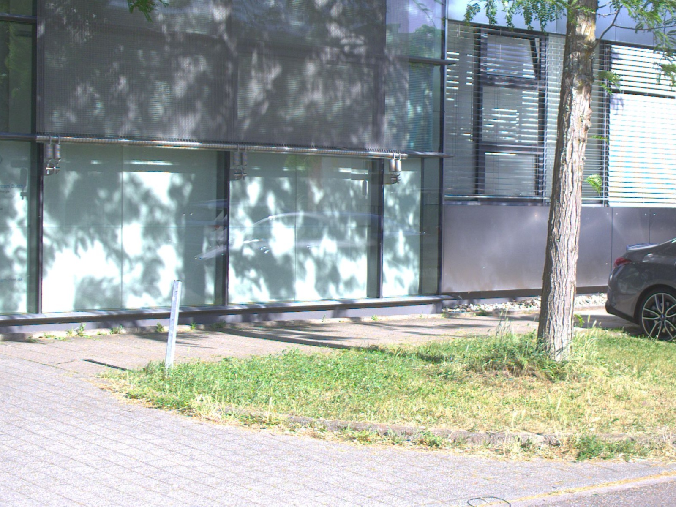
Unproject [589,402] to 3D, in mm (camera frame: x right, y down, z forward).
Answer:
(1892, 1118, 10941)

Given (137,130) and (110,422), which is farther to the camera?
(137,130)

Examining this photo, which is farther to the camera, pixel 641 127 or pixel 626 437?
pixel 641 127

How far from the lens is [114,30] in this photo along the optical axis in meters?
13.7

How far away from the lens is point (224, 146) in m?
14.5

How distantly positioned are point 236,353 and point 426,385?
2.26 metres

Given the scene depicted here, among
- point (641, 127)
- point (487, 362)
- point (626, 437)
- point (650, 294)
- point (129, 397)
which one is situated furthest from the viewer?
point (641, 127)

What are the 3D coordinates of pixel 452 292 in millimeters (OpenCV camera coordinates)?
(1347, 458, 17039)

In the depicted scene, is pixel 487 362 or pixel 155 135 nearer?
pixel 487 362

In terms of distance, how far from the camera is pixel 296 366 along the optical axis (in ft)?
39.7

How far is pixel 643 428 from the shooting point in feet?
33.3

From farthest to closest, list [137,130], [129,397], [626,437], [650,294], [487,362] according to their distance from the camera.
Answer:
1. [650,294]
2. [137,130]
3. [487,362]
4. [129,397]
5. [626,437]

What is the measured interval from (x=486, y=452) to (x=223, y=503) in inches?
89.2

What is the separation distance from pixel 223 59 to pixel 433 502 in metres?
7.49

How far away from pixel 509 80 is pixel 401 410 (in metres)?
9.03

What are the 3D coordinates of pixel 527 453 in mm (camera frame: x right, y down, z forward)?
(1224, 1282, 9354)

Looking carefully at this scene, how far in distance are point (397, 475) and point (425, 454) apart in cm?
63

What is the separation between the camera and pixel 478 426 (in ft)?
32.2

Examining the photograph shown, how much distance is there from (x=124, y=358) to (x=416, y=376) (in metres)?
2.54

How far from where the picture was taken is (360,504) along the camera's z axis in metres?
7.87

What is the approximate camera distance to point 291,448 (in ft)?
30.5

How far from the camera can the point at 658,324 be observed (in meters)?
15.6

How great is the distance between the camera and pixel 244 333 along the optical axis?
47.4 ft
